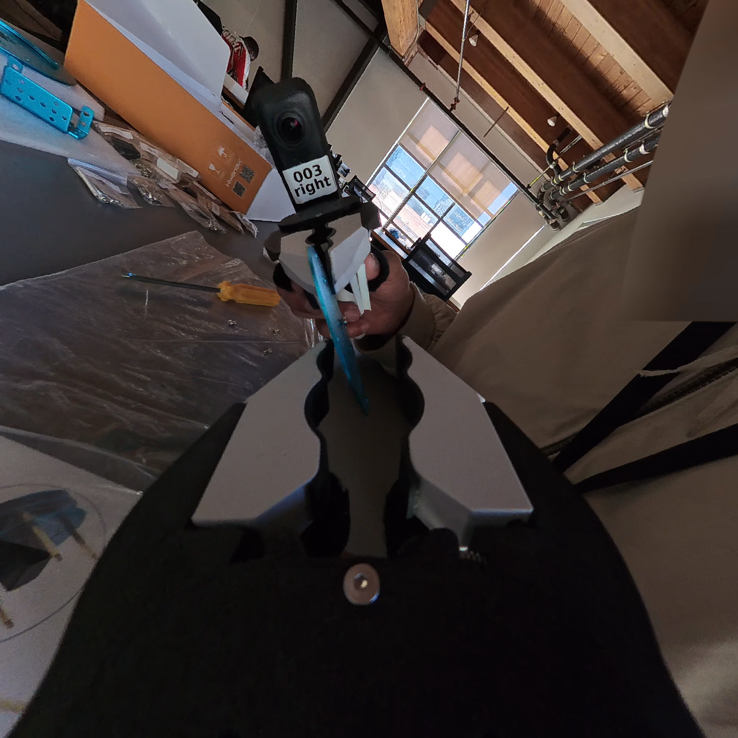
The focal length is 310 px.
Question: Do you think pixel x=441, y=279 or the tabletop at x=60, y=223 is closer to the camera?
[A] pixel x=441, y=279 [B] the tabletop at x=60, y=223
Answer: [B]

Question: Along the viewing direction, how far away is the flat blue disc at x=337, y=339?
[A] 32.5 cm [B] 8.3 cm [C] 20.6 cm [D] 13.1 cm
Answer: [D]

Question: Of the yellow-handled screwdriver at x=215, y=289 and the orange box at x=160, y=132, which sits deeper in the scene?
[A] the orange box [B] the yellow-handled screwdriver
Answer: [A]

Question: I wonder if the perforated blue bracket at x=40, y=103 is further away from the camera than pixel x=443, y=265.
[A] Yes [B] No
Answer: [B]

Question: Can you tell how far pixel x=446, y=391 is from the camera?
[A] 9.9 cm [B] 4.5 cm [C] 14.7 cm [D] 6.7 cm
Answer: [A]

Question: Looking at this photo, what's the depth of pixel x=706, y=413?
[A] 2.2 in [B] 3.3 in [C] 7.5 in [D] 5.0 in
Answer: [C]

